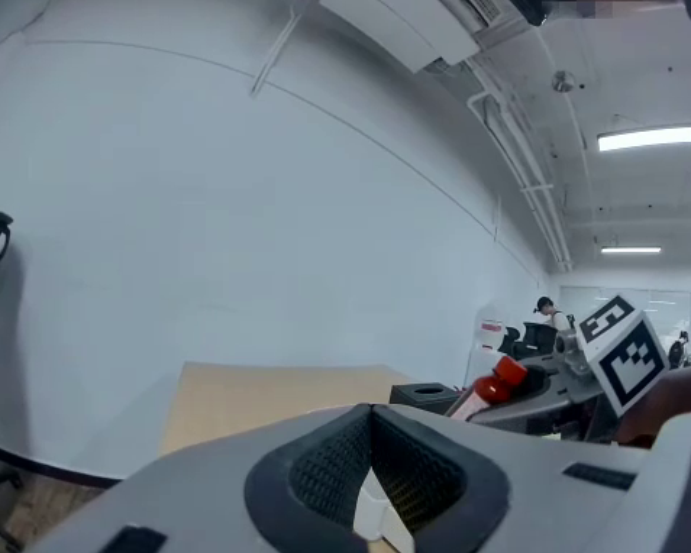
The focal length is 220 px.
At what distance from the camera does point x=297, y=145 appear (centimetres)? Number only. 103.5
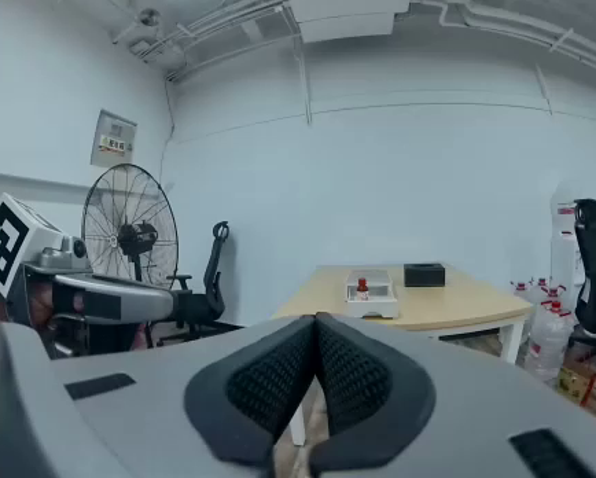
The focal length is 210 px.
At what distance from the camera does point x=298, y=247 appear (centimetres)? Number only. 181.4
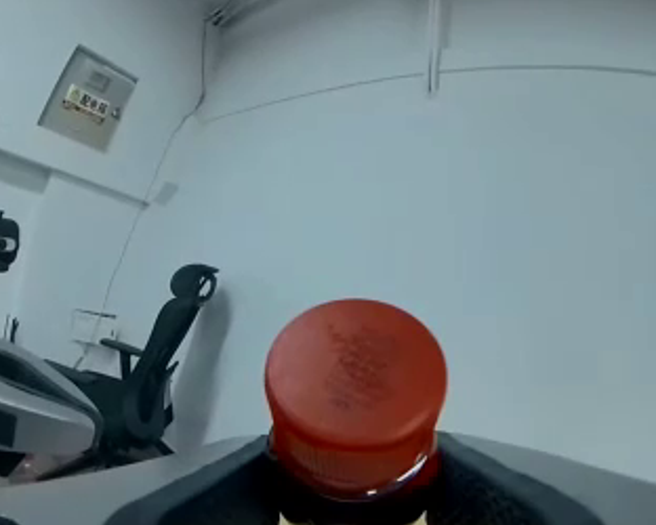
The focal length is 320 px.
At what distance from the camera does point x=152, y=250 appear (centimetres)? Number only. 202.8
